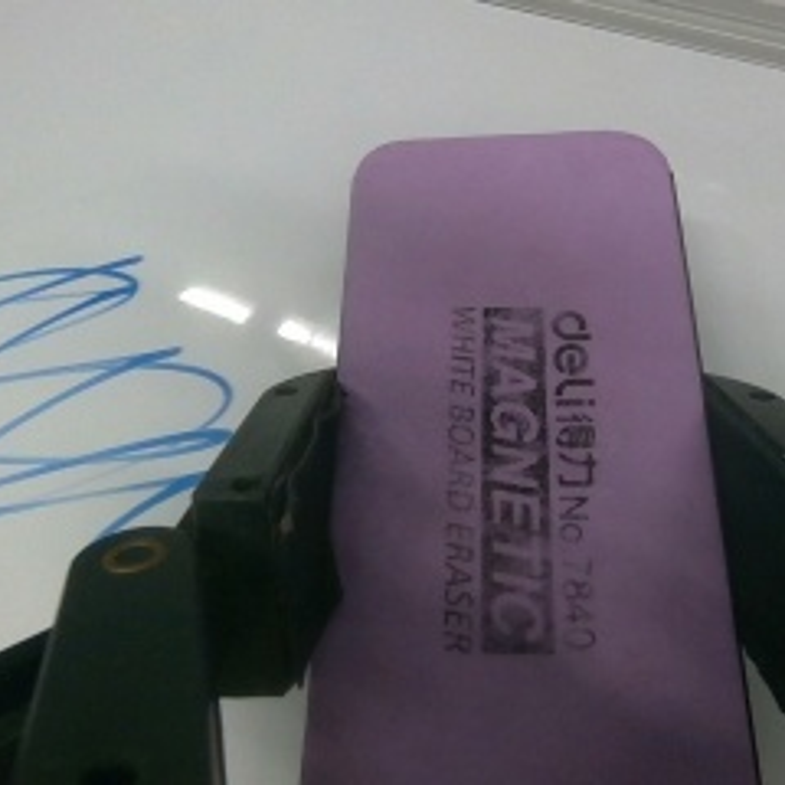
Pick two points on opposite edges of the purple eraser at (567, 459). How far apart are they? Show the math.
Physical size ≈ 4.3 cm
Edge pixels: (338, 459), (708, 459)
Size in the image = 708 - 338 = 370 px
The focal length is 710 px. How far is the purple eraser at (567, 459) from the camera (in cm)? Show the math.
Distance from the camera = focal length × physical size / size in the image = 710 × 4.3 / 370 = 8.3 cm
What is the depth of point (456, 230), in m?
0.095
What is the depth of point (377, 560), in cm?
8.1
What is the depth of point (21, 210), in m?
0.151
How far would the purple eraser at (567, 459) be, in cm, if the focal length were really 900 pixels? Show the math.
Distance from the camera = focal length × physical size / size in the image = 900 × 4.3 / 370 = 10.5 cm
